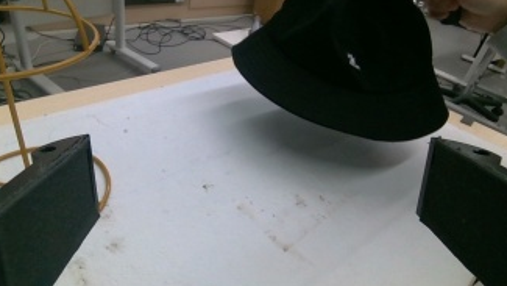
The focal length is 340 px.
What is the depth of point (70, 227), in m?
0.073
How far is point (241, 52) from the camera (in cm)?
52.6
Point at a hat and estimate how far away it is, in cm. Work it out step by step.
Pixel: (334, 60)
Endpoints: (302, 117), (420, 12)
Span in pixels = √((420 − 302)² + (117 − 12)²) = 158 px
True span ≈ 21.5 cm
Distance from the camera = focal length × true span / span in pixels = 340 × 21.5 / 158 = 46.3 cm
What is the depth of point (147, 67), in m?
2.067
